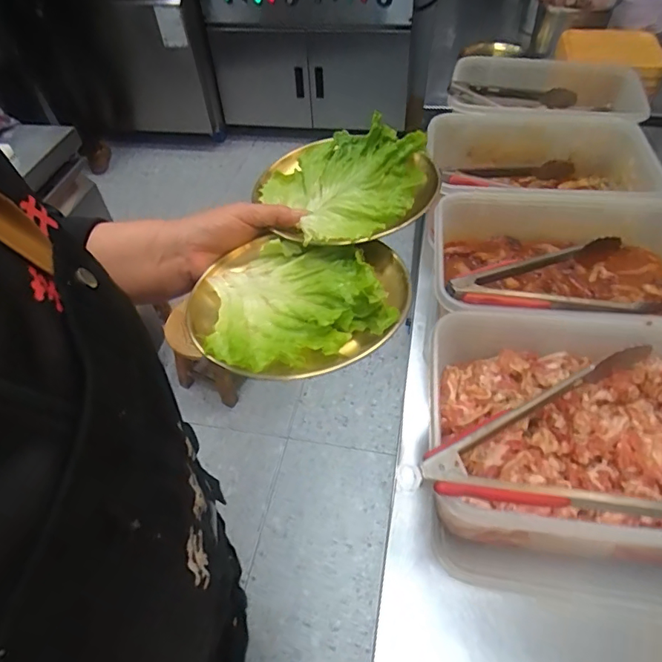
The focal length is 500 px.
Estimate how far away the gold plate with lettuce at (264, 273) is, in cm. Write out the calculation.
Endpoints: (186, 304), (410, 304)
Physical span ≈ 16.5 cm
Apparent span = 410 − 186 = 224 px
Distance = focal length × physical span ÷ apparent span = 500 × 16.5 ÷ 224 = 36.8 cm
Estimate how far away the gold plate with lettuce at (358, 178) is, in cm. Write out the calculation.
Endpoints: (274, 232), (431, 159)
Physical span ≈ 15.2 cm
Apparent span = √((431 − 274)² + (232 − 159)²) = 173 px
Distance = focal length × physical span ÷ apparent span = 500 × 15.2 ÷ 173 = 43.9 cm
